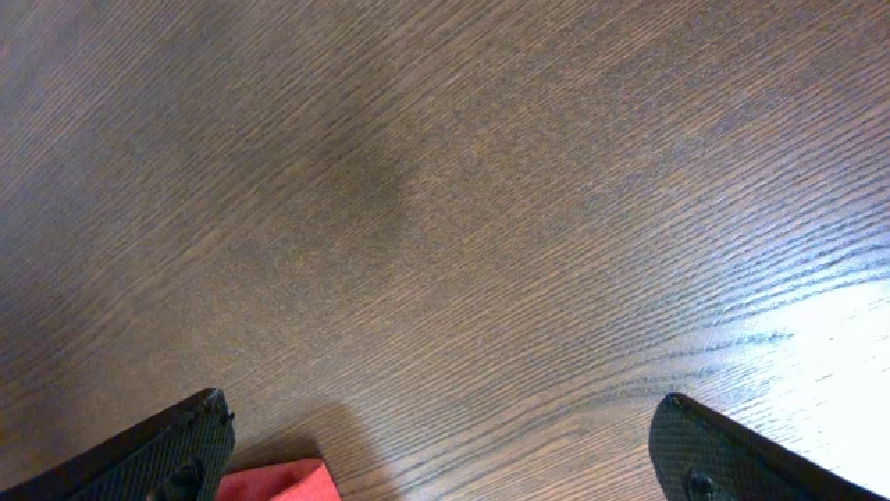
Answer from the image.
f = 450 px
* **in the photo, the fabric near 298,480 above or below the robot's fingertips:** below
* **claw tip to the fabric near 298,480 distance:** 185 mm
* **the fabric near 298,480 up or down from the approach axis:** down
